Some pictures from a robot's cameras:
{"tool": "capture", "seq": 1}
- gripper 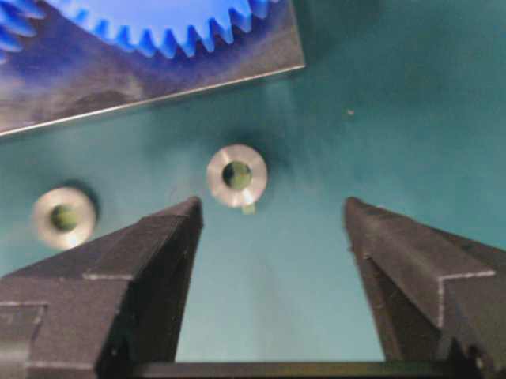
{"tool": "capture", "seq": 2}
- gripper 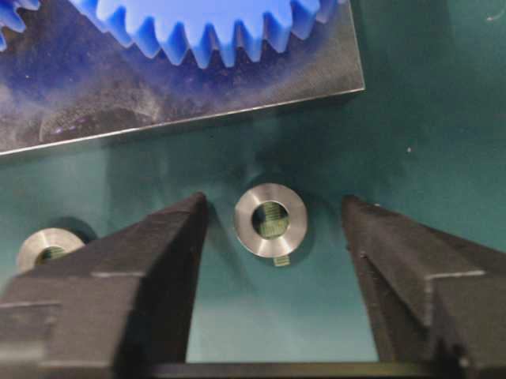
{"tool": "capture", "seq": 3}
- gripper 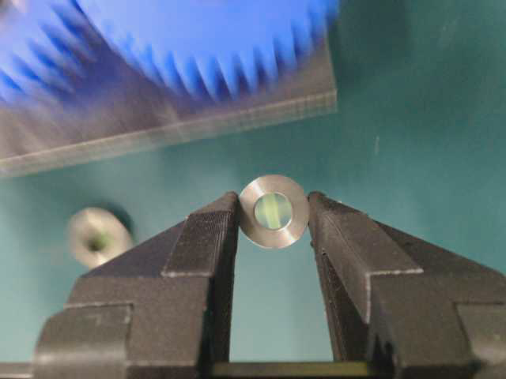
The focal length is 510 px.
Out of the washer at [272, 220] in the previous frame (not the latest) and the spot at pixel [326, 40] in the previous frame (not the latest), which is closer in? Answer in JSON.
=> {"result": "spot at pixel [326, 40] in the previous frame (not the latest)"}
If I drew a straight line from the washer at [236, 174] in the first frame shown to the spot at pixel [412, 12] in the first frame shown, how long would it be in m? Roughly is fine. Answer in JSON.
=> {"result_m": 0.10}
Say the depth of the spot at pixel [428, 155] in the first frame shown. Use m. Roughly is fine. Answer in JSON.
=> {"result_m": 0.21}
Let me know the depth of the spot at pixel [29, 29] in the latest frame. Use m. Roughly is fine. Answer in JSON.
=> {"result_m": 0.15}
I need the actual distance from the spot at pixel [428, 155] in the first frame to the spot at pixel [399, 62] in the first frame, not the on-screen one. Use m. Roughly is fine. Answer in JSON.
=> {"result_m": 0.04}
